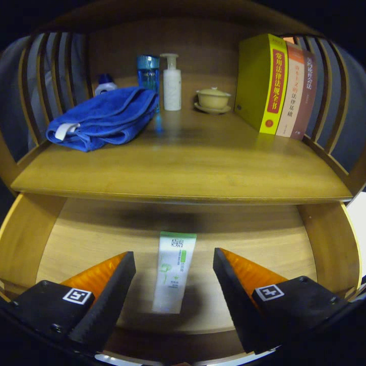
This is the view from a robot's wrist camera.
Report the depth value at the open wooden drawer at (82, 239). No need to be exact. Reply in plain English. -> The camera's distance to the open wooden drawer at (82, 239) comes out to 24 centimeters.
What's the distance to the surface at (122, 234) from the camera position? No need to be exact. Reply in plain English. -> The estimated depth of the surface at (122, 234) from the camera is 26 centimeters.
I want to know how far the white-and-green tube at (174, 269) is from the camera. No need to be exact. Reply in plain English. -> Along the camera's viewing axis, the white-and-green tube at (174, 269) is 21 centimeters out.
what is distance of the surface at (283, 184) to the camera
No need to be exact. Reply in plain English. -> Looking through the camera, the surface at (283, 184) is about 17 centimeters away.
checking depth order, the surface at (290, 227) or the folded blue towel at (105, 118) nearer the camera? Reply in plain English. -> Weighing the surface at (290, 227) against the folded blue towel at (105, 118) for camera distance, the nearer is the folded blue towel at (105, 118).
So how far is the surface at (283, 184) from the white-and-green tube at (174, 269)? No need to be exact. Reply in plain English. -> The direct distance between the surface at (283, 184) and the white-and-green tube at (174, 269) works out to 20 centimeters.
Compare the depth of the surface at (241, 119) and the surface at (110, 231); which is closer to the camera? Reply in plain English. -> When the surface at (241, 119) and the surface at (110, 231) are compared by distance to the camera, the closer is the surface at (110, 231).
